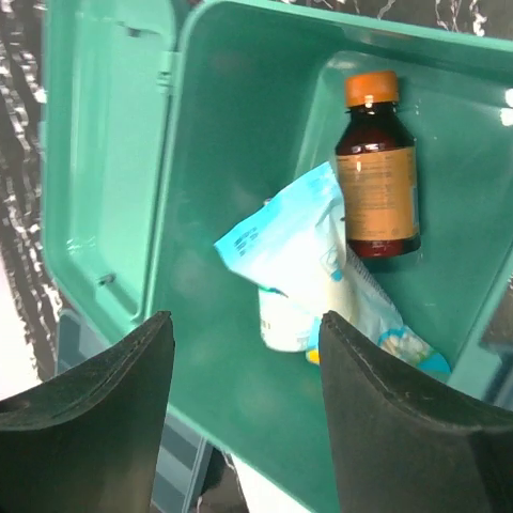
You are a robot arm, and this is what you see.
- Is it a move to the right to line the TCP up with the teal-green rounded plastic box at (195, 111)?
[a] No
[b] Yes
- a
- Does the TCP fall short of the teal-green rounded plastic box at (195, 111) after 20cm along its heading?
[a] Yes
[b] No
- b
